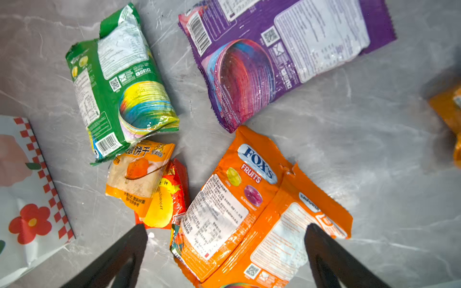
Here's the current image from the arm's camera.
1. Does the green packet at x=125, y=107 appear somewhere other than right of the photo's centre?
Yes.
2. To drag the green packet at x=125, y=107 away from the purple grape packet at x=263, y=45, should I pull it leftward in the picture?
Yes.
